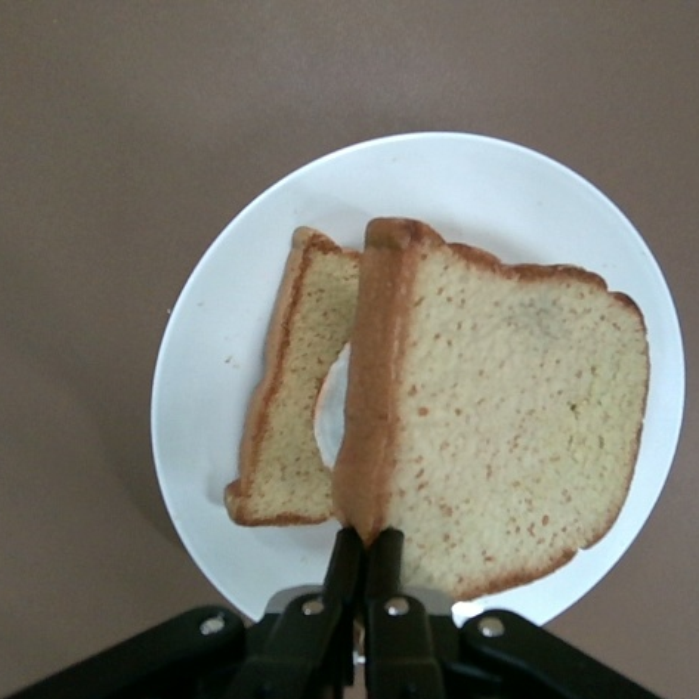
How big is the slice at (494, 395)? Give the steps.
Real span ~ 10.3 cm
Edge pixels: (469, 597), (511, 266)
Apparent span = sqrt((511 - 469)**2 + (597 - 266)**2) = 334 px
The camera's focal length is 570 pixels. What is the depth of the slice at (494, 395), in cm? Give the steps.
Distance = focal length * real span / apparent span = 570 * 10.3 / 334 = 17.6 cm
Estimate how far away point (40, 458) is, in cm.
23.5
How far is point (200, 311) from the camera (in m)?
0.207
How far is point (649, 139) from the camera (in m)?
0.269
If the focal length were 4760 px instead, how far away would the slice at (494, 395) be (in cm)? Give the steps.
Distance = focal length * real span / apparent span = 4760 * 10.3 / 334 = 146.8 cm
